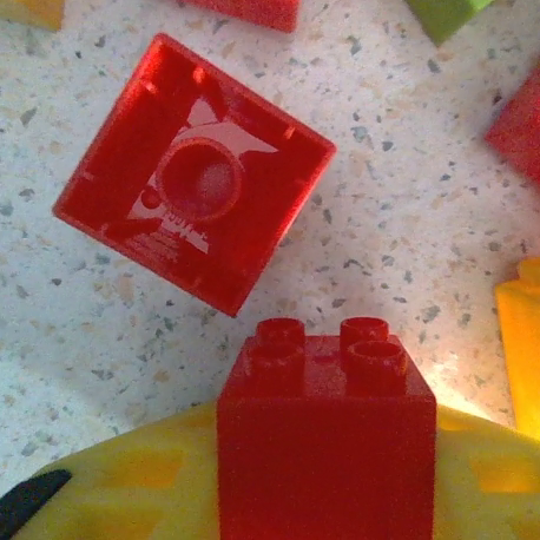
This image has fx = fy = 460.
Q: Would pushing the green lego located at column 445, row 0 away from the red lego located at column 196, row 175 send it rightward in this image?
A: Yes.
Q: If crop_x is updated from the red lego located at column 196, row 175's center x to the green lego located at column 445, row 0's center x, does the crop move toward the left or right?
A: Right.
